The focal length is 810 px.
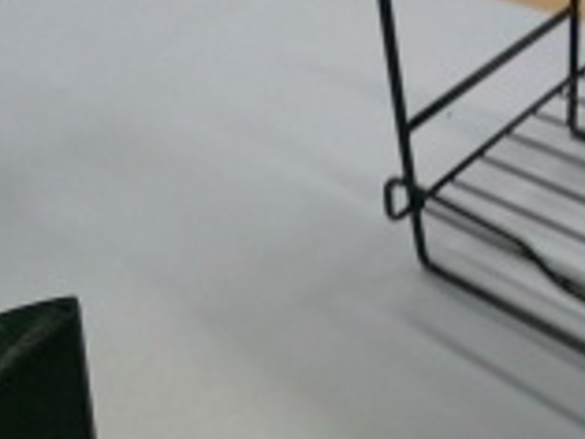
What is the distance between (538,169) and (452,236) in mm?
55

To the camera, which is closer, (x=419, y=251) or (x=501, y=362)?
(x=501, y=362)

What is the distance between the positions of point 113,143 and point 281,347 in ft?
0.593

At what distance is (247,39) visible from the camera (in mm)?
491

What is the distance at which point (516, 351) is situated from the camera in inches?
10.84

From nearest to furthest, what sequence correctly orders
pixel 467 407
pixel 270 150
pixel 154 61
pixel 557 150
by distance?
pixel 467 407 < pixel 557 150 < pixel 270 150 < pixel 154 61

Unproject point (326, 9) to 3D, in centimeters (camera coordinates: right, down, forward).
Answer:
(2.2, -12.8, 50.3)

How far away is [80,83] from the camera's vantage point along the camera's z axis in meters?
0.489

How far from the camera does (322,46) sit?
0.469 meters

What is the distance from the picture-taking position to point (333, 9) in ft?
1.644

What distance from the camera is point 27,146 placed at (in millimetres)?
445

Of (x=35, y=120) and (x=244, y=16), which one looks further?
(x=244, y=16)

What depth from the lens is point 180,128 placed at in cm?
43.1

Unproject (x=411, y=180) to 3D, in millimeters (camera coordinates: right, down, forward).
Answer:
(43, -14, 286)

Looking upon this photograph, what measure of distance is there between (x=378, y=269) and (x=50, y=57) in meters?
0.294

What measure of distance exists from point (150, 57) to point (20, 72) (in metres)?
0.081

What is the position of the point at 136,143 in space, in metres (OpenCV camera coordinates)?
(-0.078, -0.038, 0.429)

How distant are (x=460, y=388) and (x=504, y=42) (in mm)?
232

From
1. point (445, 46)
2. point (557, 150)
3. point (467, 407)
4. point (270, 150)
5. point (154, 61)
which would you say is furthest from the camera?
point (154, 61)

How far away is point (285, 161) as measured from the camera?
0.390m

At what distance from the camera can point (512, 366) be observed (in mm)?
271

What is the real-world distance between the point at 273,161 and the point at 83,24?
22.4 centimetres

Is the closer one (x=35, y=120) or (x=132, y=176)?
(x=132, y=176)
